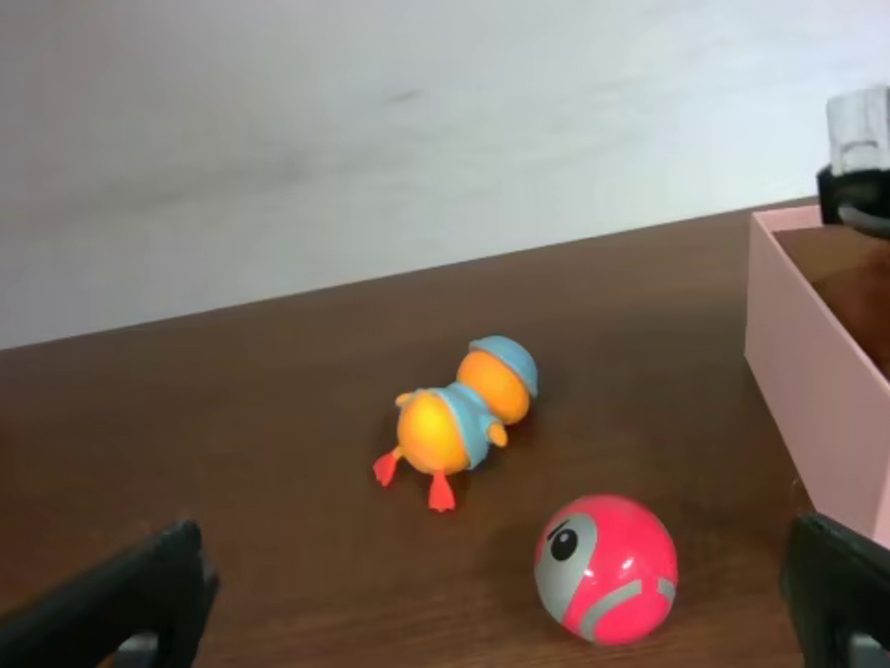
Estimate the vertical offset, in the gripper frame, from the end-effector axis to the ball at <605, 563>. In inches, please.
4.1 down
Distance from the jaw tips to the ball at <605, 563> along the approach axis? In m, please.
0.094
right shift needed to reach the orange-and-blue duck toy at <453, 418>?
No
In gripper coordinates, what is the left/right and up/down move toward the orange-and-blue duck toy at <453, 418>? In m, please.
0.028 to the left; 0.117 down
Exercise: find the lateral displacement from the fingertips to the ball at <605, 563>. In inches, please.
1.5 to the right
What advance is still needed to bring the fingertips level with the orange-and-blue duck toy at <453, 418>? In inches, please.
8.3
